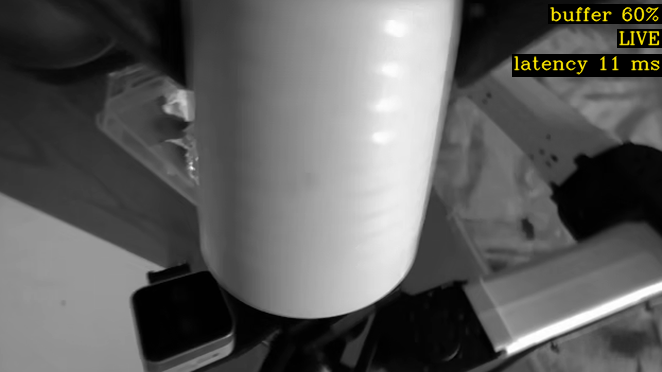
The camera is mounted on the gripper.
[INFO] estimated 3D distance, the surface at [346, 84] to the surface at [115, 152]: 647 mm.
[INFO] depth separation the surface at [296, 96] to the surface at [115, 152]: 525 mm.
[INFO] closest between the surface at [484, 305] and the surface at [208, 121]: The surface at [208, 121].
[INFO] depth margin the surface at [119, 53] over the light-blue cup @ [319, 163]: 381 mm.
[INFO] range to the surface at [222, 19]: 66 mm.
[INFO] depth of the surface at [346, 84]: 66 mm.
